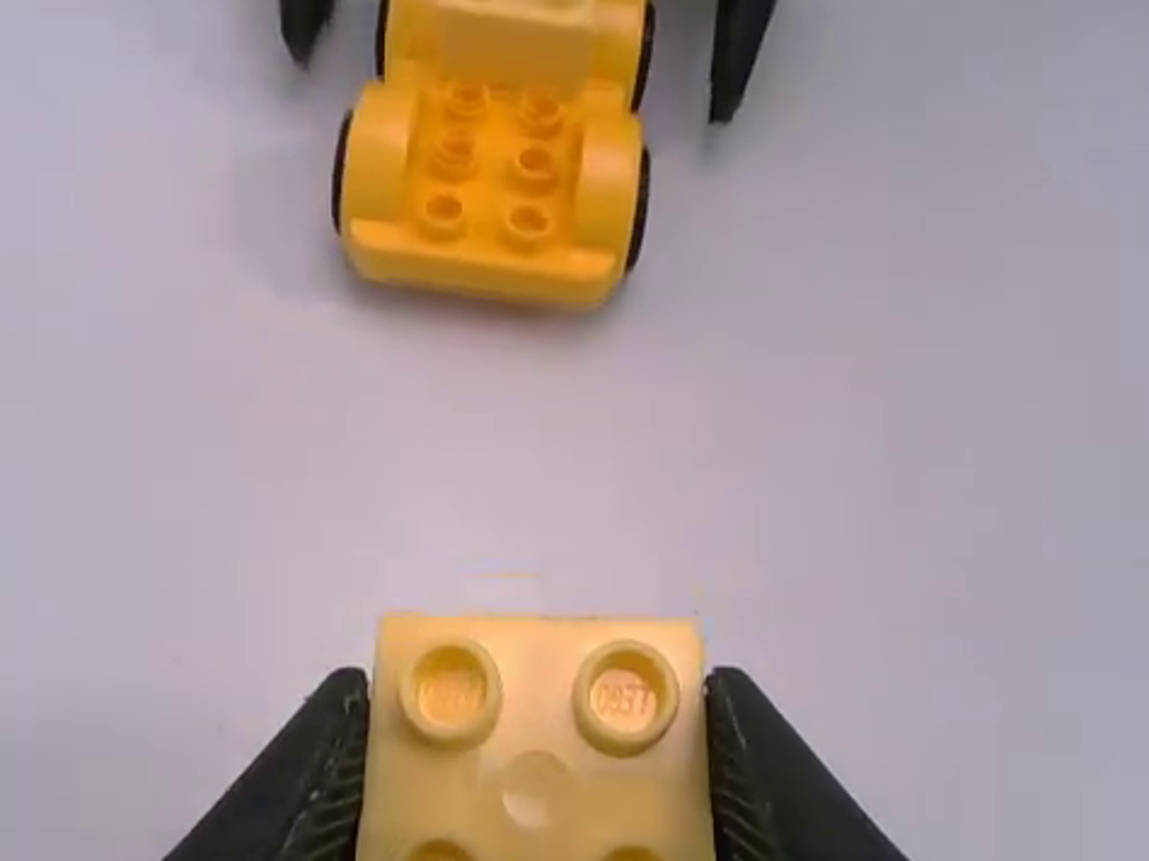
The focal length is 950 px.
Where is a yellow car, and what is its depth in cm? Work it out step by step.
Position in the image: (492, 165)
Endpoints: (368, 87), (637, 121)
Span in pixels = sqrt((637 - 368)^2 + (121 - 87)^2) = 271 px
True span ≈ 5.3 cm
Distance from the camera = focal length * true span / span in pixels = 950 * 5.3 / 271 = 18.6 cm
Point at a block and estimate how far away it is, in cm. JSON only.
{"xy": [535, 811], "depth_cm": 8.7}
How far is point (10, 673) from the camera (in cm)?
14.8
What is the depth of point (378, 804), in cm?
8.6
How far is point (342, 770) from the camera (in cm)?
7.8
